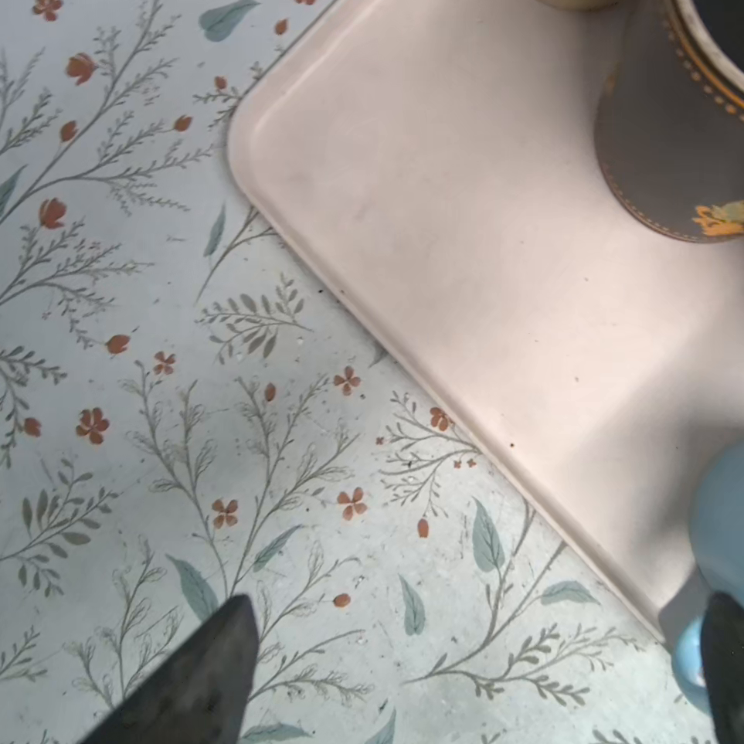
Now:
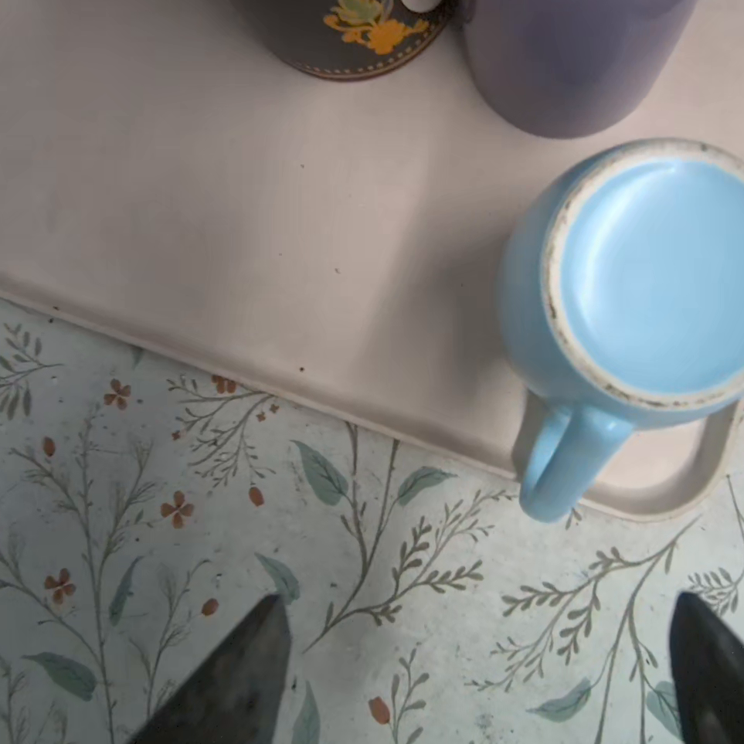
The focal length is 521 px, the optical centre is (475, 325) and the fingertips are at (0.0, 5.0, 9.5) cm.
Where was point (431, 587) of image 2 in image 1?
[536, 688]
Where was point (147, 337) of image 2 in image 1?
[398, 348]
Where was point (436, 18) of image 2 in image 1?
out of view
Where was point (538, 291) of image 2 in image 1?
out of view
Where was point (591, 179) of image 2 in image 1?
out of view
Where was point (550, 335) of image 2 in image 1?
out of view
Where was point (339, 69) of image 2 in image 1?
[660, 223]
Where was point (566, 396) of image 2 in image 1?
out of view
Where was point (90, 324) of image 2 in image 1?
[358, 314]
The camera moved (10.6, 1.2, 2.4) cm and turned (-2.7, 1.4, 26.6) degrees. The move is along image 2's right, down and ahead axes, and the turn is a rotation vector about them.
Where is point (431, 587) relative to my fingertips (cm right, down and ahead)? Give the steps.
In image 1: (536, 688)
Lens distortion: small
Without the rotation = (536, 688) rotated by (2.7, -1.4, -26.6) degrees = (667, 592)
Shift in x = 667 - 431 = 236 px
Pixels from centre = 667 - 475 = 192 px
Depth = (focal length * move right - pixels from centre * move ahead) / shift = (521 * 10.6 - 192 * 2.4) / 236 = (5522.6 - 460.8) / 236 = 5061.8 / 236 = 21.4 cm
Right of the camera ≈ -1.8 cm
Down from the camera ≈ 10.1 cm
Offset = (right, down, depth) - fingertips = (-1.8, 10.1, 21.4) - (0.0, 5.0, 9.5) = (-1.8, 5.1, 11.9) cm
Between the fingers? no
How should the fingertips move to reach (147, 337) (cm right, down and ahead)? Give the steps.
In image 1: (398, 348)
Lens distortion: small
Without the rotation = (398, 348) rotated by (2.7, -1.4, -26.6) degrees = (399, 359)
Shift in x = 399 - 147 = 252 px
Pixels from centre = 399 - 475 = -76 px
Depth = (focal length * move right - pixels from centre * move ahead) / shift = (521 * 10.6 - (-76) * 2.4) / 252 = (5522.6 - (-182.4)) / 252 = 5705 / 252 = 22.6 cm
Right of the camera = (x - centre x) * depth / focal length = (147 - 475) * 22.6 / 521 = -14.2 cm
Down from the camera = (y - centre y) * depth / focal length = (337 - 325) * 22.6 / 521 = 0.5 cm
Offset = (right, down, depth) - fingertips = (-14.2, 0.5, 22.6) - (0.0, 5.0, 9.5) = (-14.2, -4.5, 13.1) cm
Between the fingers? no
